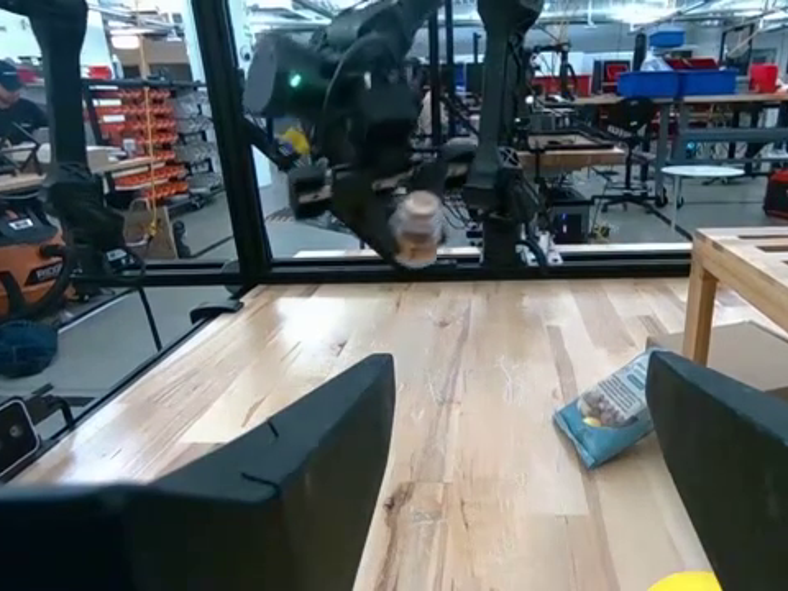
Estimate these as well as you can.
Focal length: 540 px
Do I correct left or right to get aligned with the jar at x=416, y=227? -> left
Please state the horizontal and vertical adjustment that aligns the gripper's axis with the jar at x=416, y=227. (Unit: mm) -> 62mm left / 51mm down
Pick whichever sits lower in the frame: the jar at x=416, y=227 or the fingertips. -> the fingertips
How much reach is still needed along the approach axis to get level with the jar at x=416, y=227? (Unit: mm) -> about 358mm
